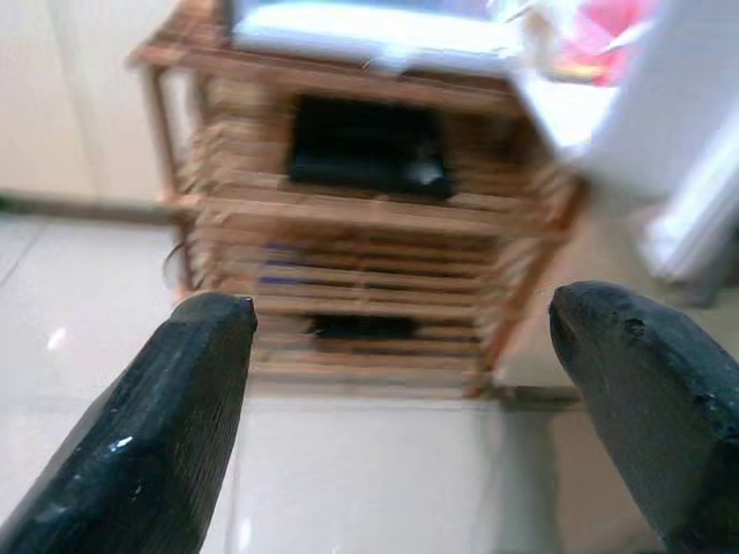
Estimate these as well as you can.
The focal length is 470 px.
[request] What's the camera depth reading for the surface at (350, 372)?
[reply] Approx. 92.8 cm
[request] Any idea how far the surface at (558, 313) is from the surface at (350, 372)?
[reply] Approx. 85.3 cm
[request] ok so the surface at (528, 448) and the surface at (430, 61), which one is further away from the camera in this shot
[reply] The surface at (528, 448)
